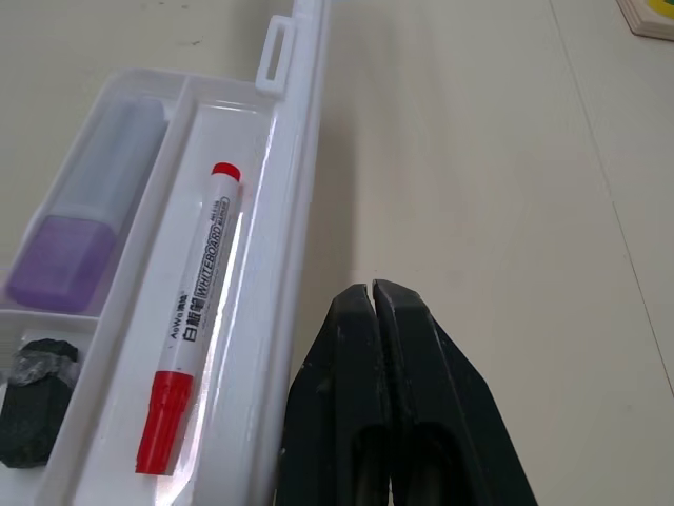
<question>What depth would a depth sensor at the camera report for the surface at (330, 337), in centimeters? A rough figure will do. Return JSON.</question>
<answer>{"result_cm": 8}</answer>
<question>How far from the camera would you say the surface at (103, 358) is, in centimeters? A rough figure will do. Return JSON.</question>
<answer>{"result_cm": 15}</answer>
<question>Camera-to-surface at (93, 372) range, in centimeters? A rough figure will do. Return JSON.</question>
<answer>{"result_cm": 14}</answer>
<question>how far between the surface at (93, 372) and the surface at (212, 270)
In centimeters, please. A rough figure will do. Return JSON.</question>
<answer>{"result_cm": 5}</answer>
